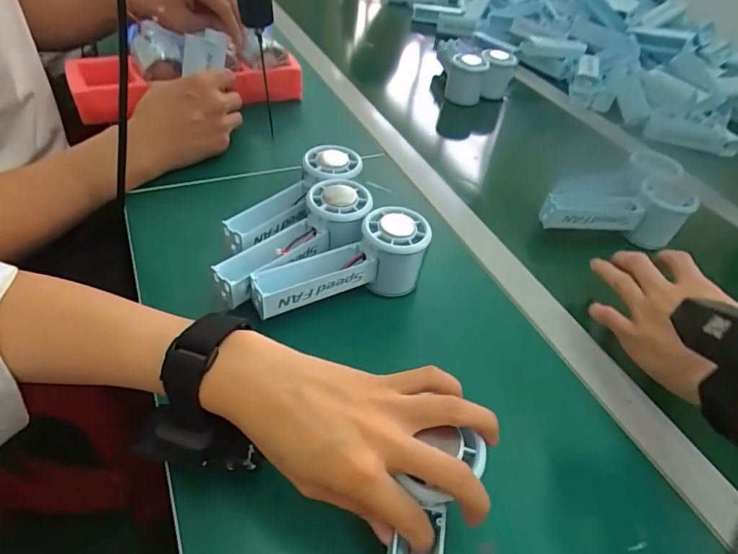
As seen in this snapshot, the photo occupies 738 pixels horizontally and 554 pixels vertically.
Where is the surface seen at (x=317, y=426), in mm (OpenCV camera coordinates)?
(-25, 73, 226)

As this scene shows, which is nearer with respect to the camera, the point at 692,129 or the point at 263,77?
the point at 263,77

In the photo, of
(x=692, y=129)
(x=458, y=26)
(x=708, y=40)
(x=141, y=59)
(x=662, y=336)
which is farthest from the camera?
(x=458, y=26)

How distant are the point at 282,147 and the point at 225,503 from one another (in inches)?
16.81

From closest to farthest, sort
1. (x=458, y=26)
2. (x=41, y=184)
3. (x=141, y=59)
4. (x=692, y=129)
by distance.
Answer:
(x=41, y=184)
(x=141, y=59)
(x=692, y=129)
(x=458, y=26)

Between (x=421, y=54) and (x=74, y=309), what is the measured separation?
6.682ft

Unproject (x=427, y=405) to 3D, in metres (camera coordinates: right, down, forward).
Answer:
(0.031, 0.067, 0.243)

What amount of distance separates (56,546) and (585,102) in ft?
3.882

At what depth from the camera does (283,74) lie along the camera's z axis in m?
0.613

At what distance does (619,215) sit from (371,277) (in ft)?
0.931

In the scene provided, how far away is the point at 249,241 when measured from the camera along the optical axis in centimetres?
39.0

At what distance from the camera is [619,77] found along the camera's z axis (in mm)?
709

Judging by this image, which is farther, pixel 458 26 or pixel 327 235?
pixel 458 26

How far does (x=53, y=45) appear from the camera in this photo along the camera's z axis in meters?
0.755

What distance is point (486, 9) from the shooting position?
3.118 ft

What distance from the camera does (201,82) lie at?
0.476 metres

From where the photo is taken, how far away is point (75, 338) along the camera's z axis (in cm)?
28.4

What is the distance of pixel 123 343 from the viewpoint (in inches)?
10.94

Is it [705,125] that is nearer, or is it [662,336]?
[662,336]

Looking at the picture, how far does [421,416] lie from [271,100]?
20.76 inches

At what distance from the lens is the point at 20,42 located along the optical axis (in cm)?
50.3

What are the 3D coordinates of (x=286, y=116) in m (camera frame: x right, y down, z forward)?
(-0.112, -0.217, 0.627)

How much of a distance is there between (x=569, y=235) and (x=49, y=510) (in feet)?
3.183
